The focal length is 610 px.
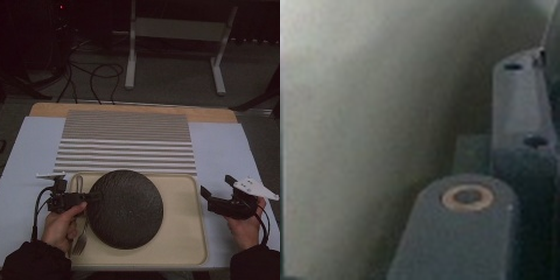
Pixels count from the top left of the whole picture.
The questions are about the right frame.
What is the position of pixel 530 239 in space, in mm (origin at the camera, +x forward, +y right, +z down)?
(82, 15, 13)

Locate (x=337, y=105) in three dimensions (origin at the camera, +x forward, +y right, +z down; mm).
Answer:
(129, -16, -7)

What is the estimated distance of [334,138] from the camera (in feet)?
0.418

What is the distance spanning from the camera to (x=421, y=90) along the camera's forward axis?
0.498ft

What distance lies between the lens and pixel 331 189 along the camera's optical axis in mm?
125

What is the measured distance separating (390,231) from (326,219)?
0.018m

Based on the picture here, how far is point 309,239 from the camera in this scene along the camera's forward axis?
0.120 m

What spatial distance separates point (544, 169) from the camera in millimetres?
82

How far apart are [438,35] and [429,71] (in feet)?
0.036

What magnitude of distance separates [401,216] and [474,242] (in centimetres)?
7.4

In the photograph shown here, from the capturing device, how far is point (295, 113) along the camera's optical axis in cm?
12.0

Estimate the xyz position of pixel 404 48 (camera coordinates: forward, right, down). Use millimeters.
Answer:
(148, -3, -22)

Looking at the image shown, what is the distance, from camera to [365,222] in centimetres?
13.1

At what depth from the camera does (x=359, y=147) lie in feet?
0.436

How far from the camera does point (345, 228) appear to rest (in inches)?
5.00
